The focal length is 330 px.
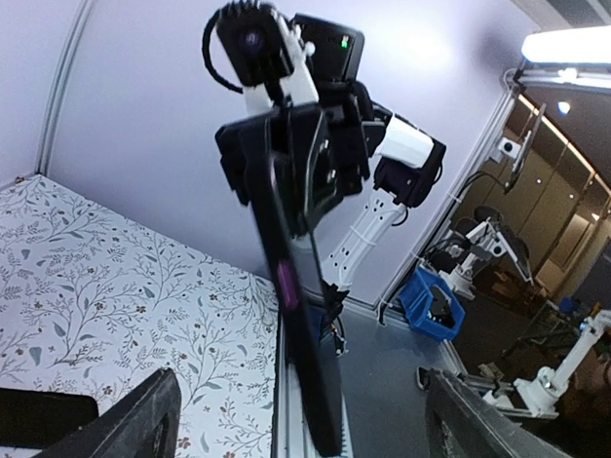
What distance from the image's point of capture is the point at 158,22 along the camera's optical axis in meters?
0.600

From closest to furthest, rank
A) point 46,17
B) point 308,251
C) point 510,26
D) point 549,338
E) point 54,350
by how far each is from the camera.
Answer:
point 308,251 < point 54,350 < point 46,17 < point 510,26 < point 549,338

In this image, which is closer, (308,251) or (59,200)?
(308,251)

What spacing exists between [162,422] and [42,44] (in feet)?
2.699

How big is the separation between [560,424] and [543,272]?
160.07 inches

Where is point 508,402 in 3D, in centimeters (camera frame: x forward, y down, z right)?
(75.3, 50.7, 58.9)

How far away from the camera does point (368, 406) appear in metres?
0.561

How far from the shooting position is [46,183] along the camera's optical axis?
64.9cm

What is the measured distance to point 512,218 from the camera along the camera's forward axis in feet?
11.648

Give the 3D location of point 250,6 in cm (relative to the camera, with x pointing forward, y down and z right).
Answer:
(14.9, -11.9, -2.9)

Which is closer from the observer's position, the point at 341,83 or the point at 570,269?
the point at 341,83

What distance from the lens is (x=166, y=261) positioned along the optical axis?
2.178 ft

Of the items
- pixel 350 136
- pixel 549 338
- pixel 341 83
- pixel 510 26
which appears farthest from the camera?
pixel 549 338

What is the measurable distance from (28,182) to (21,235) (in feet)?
0.723

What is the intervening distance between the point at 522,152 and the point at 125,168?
0.948 metres

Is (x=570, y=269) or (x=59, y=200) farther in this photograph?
(x=570, y=269)

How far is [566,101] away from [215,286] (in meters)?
3.995

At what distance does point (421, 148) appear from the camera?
48.3 cm

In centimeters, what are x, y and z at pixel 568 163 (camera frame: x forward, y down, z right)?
(329.4, -82.5, 338.8)

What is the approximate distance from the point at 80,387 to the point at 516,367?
9.397 ft

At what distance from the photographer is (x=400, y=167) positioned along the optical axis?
0.541 meters

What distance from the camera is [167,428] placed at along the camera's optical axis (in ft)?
0.273

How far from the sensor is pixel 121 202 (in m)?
0.757
